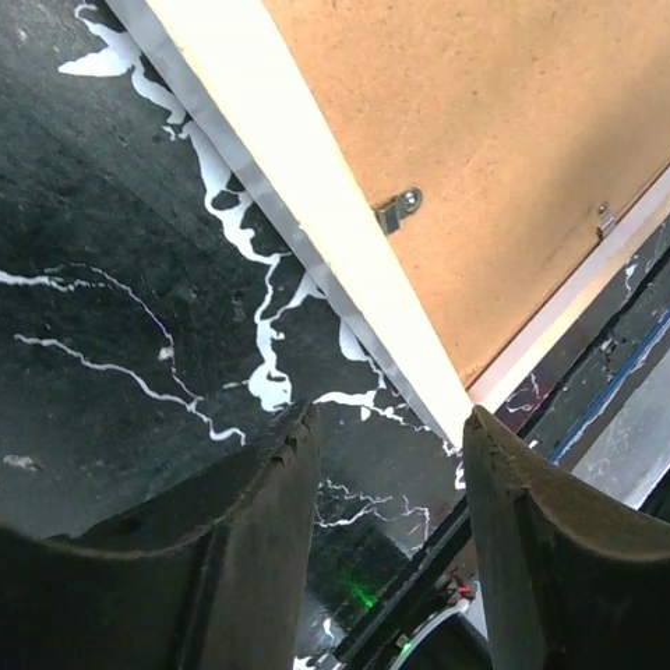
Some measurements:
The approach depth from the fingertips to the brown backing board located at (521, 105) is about 2.9 inches.
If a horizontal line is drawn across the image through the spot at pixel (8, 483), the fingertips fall above it.
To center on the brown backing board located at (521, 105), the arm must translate right.
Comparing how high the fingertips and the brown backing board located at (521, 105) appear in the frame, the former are lower.
